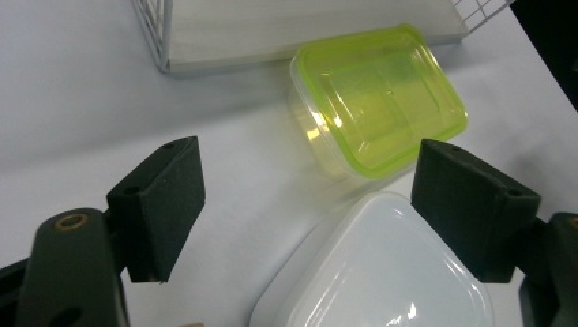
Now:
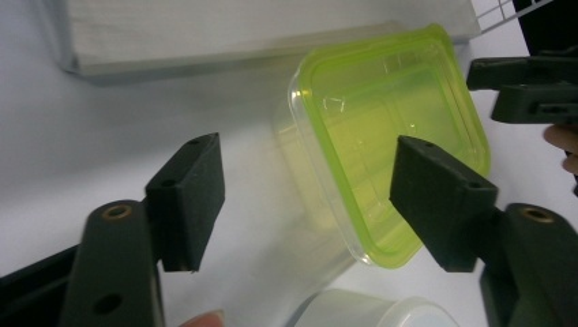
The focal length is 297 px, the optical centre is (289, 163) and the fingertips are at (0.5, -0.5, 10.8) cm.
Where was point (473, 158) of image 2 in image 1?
[452, 118]
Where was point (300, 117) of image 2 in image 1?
[304, 94]
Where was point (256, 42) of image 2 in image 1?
[272, 48]
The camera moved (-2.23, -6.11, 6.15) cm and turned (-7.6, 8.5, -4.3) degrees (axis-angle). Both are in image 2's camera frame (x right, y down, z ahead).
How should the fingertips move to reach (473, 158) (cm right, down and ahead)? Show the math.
Match in image 1: (452, 118)
Lens distortion: small
Corrected for the turn = (452, 118) rotated by (7.6, -8.5, 4.3) degrees = (406, 92)
Shift in x = 406 - 473 = -67 px
Pixels from centre = 406 - 289 = 117 px
Depth = (focal length · move right - pixels from centre · move ahead) / shift = (297 · (-2.23) - 117 · 6.15) / (-67) = (-662.31 - 719.55) / (-67) = -1381.86 / (-67) = 20.6 cm
Right of the camera = (x - centre x) · depth / focal length = (473 - 289) · 20.6 / 297 = 12.8 cm
Down from the camera = (y - centre y) · depth / focal length = (158 - 163) · 20.6 / 297 = -0.3 cm
Offset = (right, down, depth) - fingertips = (12.8, -0.3, 20.6) - (0.5, -0.5, 10.8) = (12.3, 0.2, 9.8) cm
Between the fingers? no
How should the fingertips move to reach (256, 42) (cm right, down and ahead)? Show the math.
Match in image 1: (272, 48)
Lens distortion: small
Corrected for the turn = (272, 48) rotated by (7.6, -8.5, 4.3) degrees = (236, -6)
Shift in y = -6 - 42 = -48 px
Pixels from centre = -6 - 163 = -169 px
Depth = (focal length · move down - pixels from centre · move ahead) / shift = (297 · (-6.11) - (-169) · 6.15) / (-48) = (-1814.67 - (-1039.35)) / (-48) = -775.32 / (-48) = 16.2 cm
Right of the camera = (x - centre x) · depth / focal length = (256 - 289) · 16.2 / 297 = -1.8 cm
Down from the camera = (y - centre y) · depth / focal length = (42 - 163) · 16.2 / 297 = -6.6 cm
Offset = (right, down, depth) - fingertips = (-1.8, -6.6, 16.2) - (0.5, -0.5, 10.8) = (-2.3, -6.1, 5.4) cm
Between the fingers? no
